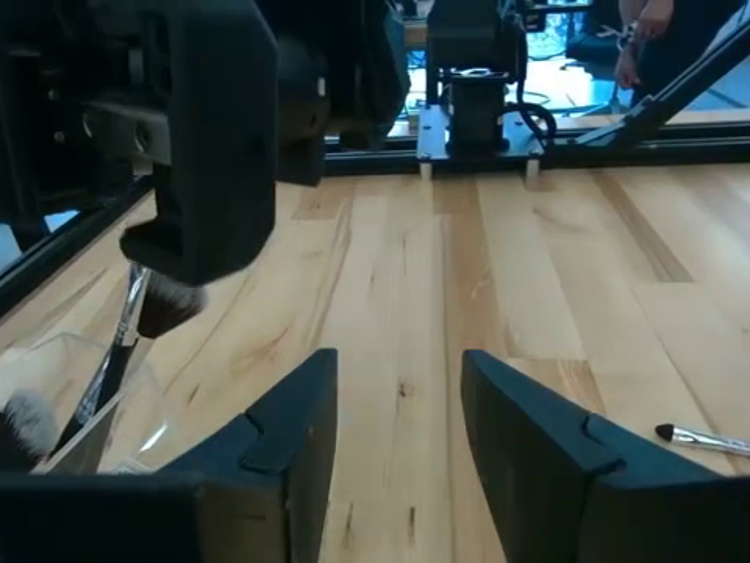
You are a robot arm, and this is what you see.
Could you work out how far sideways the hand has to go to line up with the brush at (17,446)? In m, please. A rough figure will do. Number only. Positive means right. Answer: -0.10
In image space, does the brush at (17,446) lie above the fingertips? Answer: no
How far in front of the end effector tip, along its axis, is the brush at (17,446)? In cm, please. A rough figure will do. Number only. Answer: 2
